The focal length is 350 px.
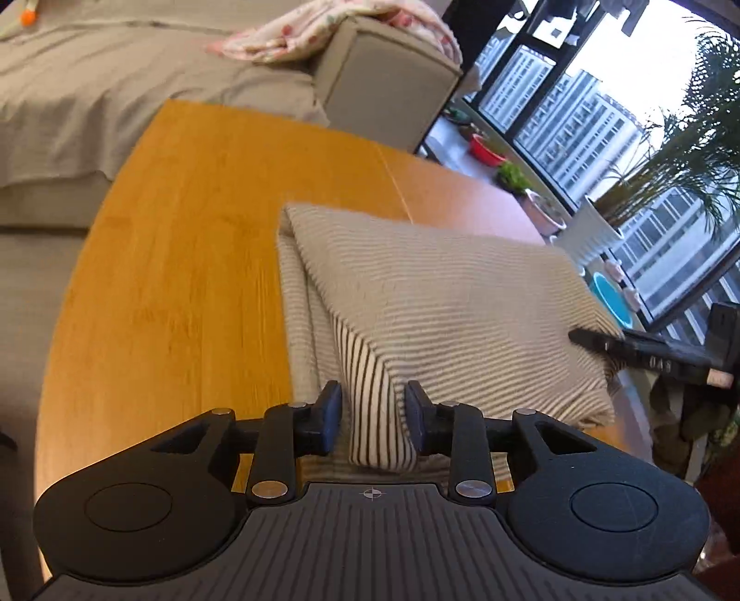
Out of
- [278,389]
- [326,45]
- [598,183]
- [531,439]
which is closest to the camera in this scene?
[531,439]

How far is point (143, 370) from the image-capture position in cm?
14.7

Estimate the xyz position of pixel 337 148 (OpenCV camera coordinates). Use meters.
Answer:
(-0.037, -0.181, 0.367)

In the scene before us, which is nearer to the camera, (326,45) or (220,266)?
(220,266)

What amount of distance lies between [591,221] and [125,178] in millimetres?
2002

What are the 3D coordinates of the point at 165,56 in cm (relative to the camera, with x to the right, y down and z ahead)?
(-45.3, -55.4, 51.5)

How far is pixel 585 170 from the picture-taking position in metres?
2.079

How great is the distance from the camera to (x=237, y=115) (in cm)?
32.7

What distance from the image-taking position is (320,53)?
65.9cm

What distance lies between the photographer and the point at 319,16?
58.2 centimetres

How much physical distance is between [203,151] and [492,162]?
2537 mm

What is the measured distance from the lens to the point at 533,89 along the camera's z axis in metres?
2.330

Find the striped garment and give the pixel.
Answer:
(439, 315)

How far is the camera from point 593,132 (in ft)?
6.388

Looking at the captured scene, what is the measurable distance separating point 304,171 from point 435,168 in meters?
0.224

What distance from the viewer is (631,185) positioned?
138.2cm

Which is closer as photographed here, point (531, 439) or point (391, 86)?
point (531, 439)

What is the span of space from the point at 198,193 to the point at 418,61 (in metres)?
0.555
